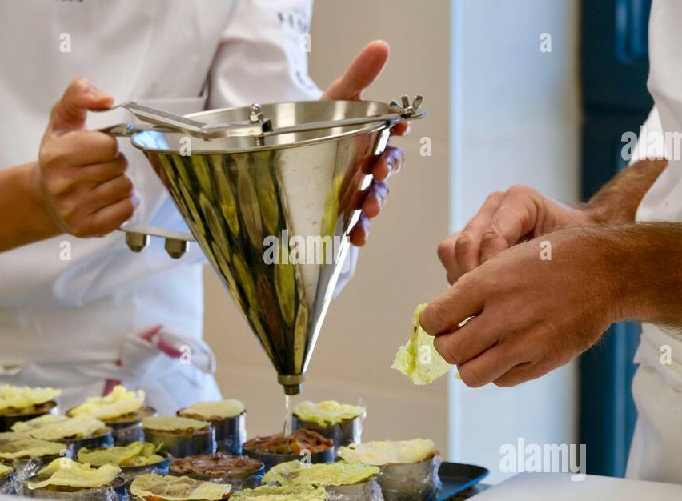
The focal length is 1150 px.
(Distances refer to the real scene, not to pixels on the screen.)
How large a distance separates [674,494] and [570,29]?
2.05 m

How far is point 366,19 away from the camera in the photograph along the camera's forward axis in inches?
116

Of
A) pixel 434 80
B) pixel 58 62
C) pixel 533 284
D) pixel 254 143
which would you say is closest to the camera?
pixel 533 284

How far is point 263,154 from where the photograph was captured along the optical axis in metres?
1.16

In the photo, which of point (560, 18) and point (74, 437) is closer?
point (74, 437)

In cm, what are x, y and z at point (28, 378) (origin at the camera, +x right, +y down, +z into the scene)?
(-49, 20, 180)

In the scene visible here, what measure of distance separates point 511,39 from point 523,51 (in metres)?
0.06

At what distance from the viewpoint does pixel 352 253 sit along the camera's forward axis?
5.84 feet

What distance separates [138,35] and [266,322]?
75cm

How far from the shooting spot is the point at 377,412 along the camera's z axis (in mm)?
2935

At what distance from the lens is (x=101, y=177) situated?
1460mm

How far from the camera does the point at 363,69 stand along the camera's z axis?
1.60 m

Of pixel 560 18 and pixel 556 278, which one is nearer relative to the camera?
pixel 556 278

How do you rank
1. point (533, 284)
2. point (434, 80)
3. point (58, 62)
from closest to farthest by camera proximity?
point (533, 284) → point (58, 62) → point (434, 80)

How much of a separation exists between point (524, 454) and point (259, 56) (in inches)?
67.5

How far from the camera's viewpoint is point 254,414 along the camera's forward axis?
10.5 feet

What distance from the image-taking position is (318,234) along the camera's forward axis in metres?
1.25

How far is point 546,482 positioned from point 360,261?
162cm

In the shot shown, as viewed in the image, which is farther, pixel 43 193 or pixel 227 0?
pixel 227 0

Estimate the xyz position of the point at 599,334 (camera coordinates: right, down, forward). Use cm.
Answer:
(26, 8, 115)

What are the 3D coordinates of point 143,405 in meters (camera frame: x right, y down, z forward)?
(-0.28, 0.22, 1.59)

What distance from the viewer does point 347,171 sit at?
1246 millimetres

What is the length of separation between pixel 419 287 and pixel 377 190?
1.51 m
